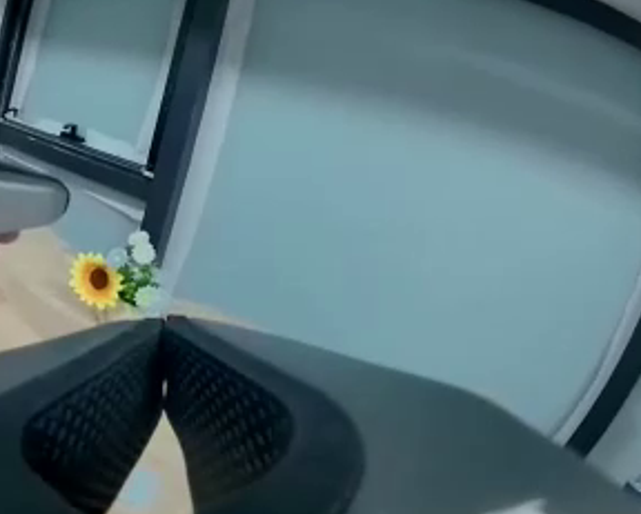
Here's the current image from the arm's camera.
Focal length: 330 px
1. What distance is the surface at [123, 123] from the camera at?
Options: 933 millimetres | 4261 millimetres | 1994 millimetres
933 millimetres
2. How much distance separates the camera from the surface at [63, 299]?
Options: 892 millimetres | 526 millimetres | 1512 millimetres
526 millimetres
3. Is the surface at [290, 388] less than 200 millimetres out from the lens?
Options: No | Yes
Yes
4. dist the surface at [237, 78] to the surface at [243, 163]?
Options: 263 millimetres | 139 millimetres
263 millimetres
